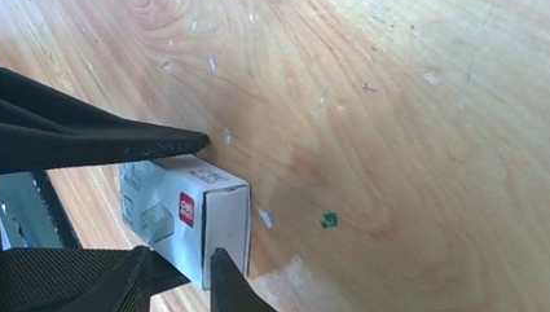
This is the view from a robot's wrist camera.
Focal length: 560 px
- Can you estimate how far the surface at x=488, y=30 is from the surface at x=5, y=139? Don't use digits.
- Four inches
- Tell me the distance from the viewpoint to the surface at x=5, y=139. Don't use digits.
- Five inches
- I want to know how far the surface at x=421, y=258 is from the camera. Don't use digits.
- Four inches
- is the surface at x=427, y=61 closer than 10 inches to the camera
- Yes
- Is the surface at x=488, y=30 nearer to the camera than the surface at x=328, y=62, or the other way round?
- The surface at x=488, y=30
